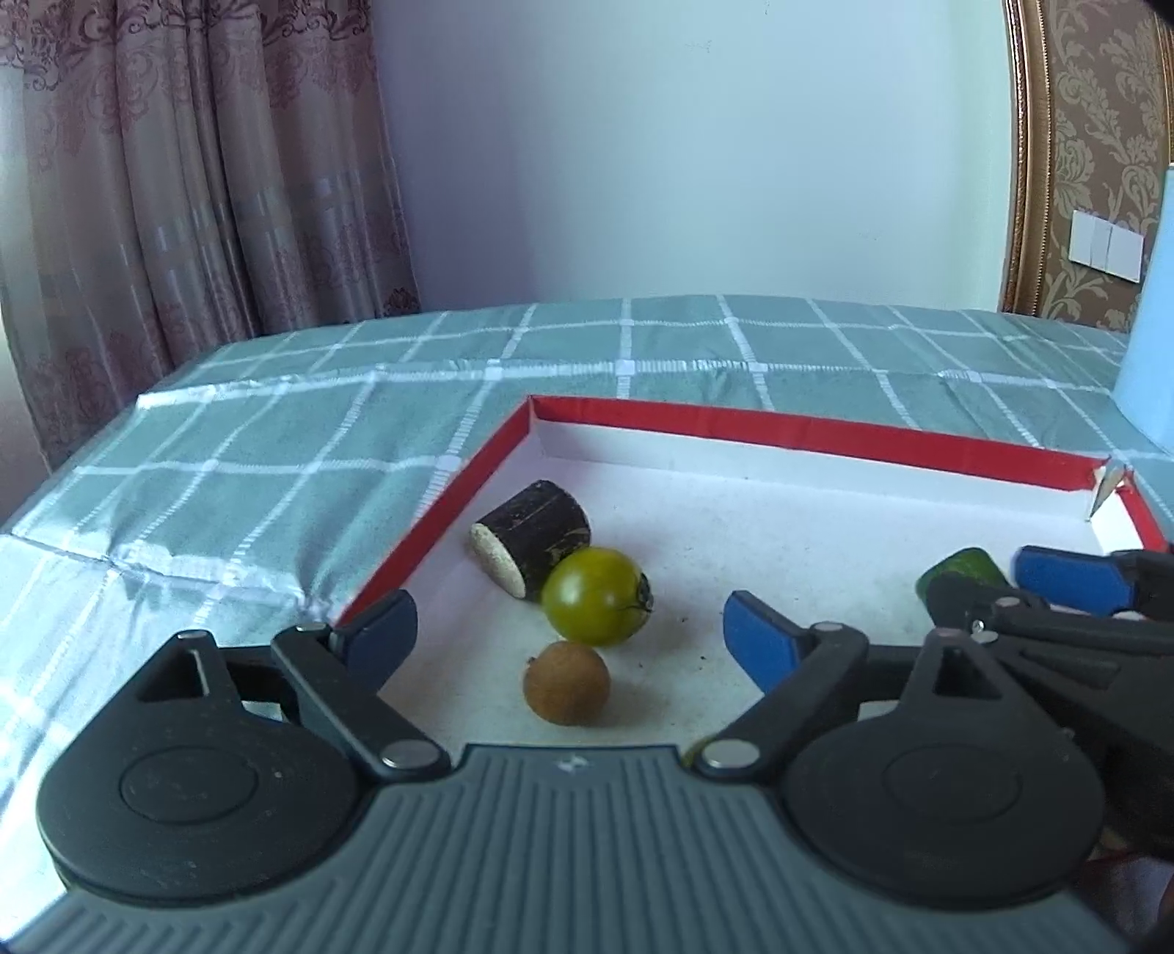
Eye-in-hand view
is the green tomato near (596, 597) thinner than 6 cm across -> Yes.
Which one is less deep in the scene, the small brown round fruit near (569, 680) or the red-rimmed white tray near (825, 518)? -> The small brown round fruit.
